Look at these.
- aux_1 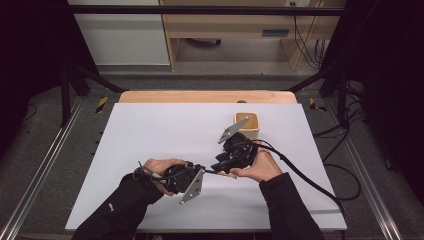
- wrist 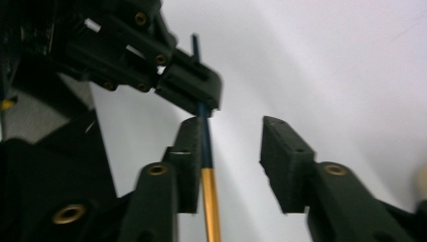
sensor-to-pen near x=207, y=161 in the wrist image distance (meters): 0.101
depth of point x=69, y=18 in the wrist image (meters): 0.109
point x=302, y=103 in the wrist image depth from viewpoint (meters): 0.244
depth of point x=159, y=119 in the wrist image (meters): 0.263
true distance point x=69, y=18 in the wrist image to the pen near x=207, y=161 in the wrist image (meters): 0.099
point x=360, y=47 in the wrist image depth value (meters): 0.256
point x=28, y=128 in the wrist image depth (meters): 1.062
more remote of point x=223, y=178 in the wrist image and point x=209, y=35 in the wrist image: point x=209, y=35 in the wrist image
